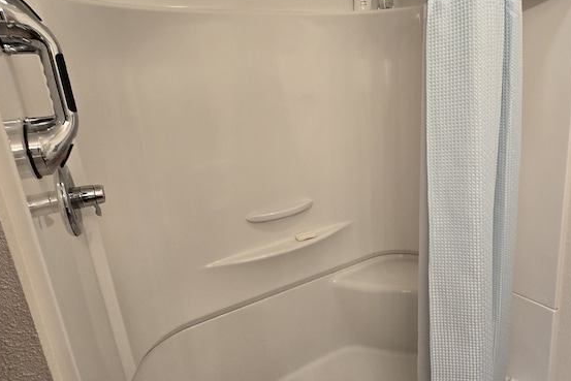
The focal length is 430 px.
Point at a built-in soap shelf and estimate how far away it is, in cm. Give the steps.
Pixel: (281, 246)
Opposite edges: (204, 266), (351, 223)
Size in the image = √((351 - 204)² + (266 - 223)²) = 153 px
Real size ≈ 49.0 cm
Depth = focal length · real size / size in the image = 430 · 49.0 / 153 = 137.7 cm
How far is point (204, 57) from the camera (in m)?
1.16
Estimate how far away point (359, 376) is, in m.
1.40
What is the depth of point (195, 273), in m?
1.23
